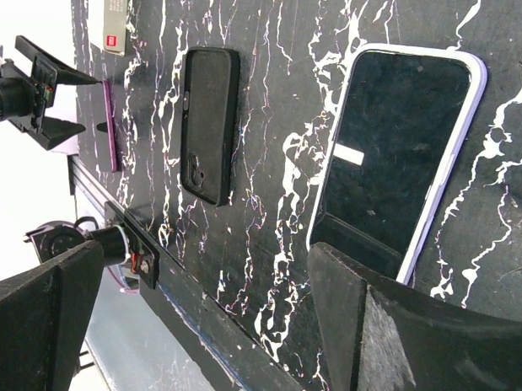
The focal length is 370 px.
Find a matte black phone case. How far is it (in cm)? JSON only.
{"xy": [211, 63], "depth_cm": 35.1}
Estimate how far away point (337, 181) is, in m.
0.247
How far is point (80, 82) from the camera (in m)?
0.536
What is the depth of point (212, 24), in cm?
34.1
